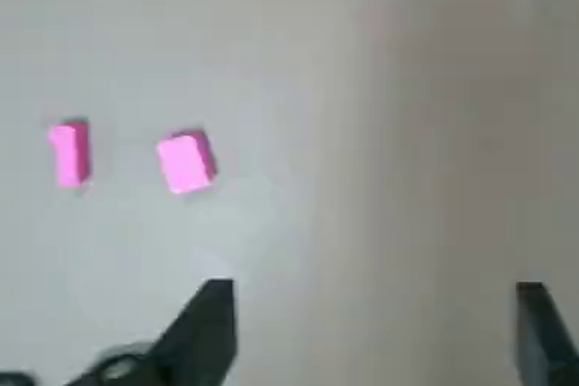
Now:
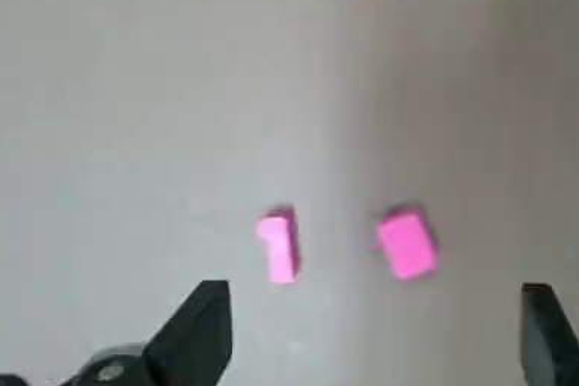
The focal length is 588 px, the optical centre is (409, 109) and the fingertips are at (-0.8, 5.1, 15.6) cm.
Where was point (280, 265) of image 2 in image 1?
[68, 169]
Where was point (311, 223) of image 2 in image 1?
[100, 134]
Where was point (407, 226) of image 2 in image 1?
[183, 146]
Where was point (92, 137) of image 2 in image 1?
out of view
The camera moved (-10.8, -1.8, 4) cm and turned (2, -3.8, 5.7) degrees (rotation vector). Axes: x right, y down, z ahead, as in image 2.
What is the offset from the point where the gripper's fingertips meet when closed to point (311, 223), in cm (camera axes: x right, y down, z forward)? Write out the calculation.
In image 1: (100, 134)
Lens distortion: small
Corrected for the turn = (100, 134) rotated by (-2, 3.8, -5.7) degrees = (152, 181)
Disparity in x = 152 - 311 = -159 px
Pixels from centre = 152 - 409 = -257 px
Depth = (focal length * move right - pixels from centre * move ahead) / disparity = (588 * (-10.8) - (-257) * 4) / (-159) = (-6350.4 - (-1028)) / (-159) = -5322.4 / (-159) = 33.5 cm
Right of the camera = (x - centre x) * depth / focal length = (311 - 409) * 33.5 / 588 = -5.6 cm
Down from the camera = (y - centre y) * depth / focal length = (223 - 109) * 33.5 / 588 = 6.5 cm
From the fingertips = (right, down, depth) - fingertips = (-5.6, 6.5, 33.5) - (-0.8, 5.1, 15.6) = (-4.8, 1.4, 17.9) cm
Would the fingertips close on that exact spot? no
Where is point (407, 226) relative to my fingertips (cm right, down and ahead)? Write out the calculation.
In image 1: (183, 146)
Lens distortion: small
Corrected for the turn = (183, 146) rotated by (-2, 3.8, -5.7) degrees = (232, 186)
Disparity in x = 232 - 407 = -175 px
Pixels from centre = 232 - 409 = -177 px
Depth = (focal length * move right - pixels from centre * move ahead) / disparity = (588 * (-10.8) - (-177) * 4) / (-175) = (-6350.4 - (-708)) / (-175) = -5642.4 / (-175) = 32.2 cm
Right of the camera = (x - centre x) * depth / focal length = (407 - 409) * 32.2 / 588 = -0.1 cm
Down from the camera = (y - centre y) * depth / focal length = (226 - 109) * 32.2 / 588 = 6.4 cm
From the fingertips = (right, down, depth) - fingertips = (-0.1, 6.4, 32.2) - (-0.8, 5.1, 15.6) = (0.7, 1.3, 16.6) cm
Would the fingertips close on that exact spot? no
